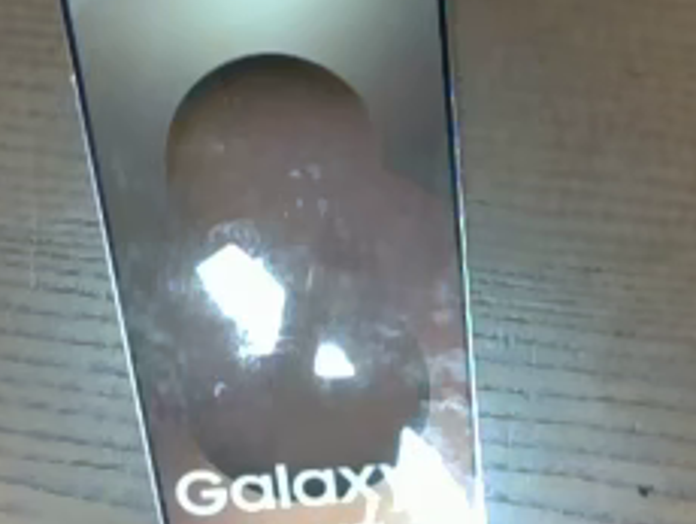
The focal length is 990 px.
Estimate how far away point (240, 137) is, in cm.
20.6
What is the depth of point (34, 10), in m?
0.204
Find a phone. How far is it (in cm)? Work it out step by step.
Pixel: (255, 16)
Edge pixels: (113, 270), (462, 233)
Size in the image = √((462 - 113)² + (270 - 233)²) = 351 px
True size ≈ 7.6 cm
Depth = focal length × true size / size in the image = 990 × 7.6 / 351 = 21.4 cm
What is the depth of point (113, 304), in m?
0.225
